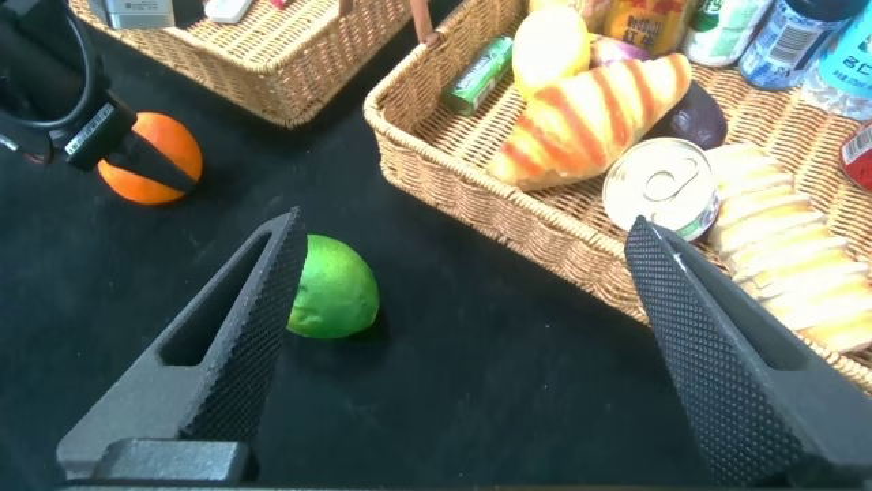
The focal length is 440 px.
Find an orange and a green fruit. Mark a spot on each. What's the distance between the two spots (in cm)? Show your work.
Orange: at (158, 128), depth ≈ 34.8 cm
Green fruit: at (334, 311), depth ≈ 26.8 cm
Offset across the image ≈ 20.7 cm
Depth offset = 34.8 - 26.8 = 8.0 cm
Total distance = sqrt(offset across the image^2 + depth offset^2) = sqrt(20.7^2 + 8.0^2) = 22.2 cm
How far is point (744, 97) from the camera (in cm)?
36.7
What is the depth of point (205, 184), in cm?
38.2
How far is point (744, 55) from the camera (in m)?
0.366
